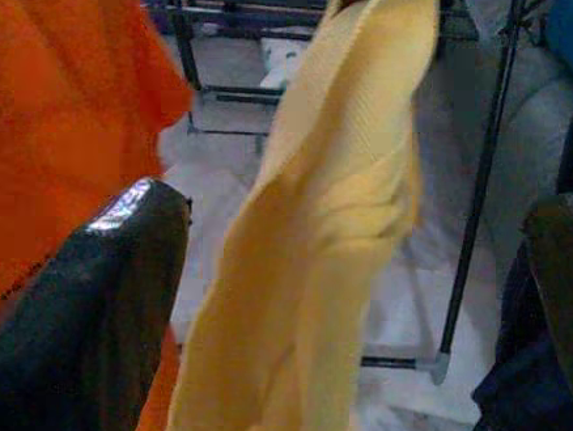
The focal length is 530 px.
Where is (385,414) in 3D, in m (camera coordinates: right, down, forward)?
(0.157, 0.315, 0.848)

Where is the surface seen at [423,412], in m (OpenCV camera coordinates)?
(0.218, 0.311, 0.847)

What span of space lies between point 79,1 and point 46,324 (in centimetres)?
27.2

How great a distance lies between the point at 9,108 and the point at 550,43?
35.53 inches

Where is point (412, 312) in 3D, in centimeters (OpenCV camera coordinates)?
(22.7, 17.2, 94.7)

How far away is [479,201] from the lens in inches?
32.69

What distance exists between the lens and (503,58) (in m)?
0.699

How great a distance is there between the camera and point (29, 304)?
0.206 feet

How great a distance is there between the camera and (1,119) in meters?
0.263

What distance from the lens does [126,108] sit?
330 mm

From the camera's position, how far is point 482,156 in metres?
0.801

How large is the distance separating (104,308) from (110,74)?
0.909 feet

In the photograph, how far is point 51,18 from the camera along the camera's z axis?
0.280 meters

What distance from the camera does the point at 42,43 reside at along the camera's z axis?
266mm

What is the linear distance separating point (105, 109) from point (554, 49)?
2.728 ft

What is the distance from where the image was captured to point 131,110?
1.104ft
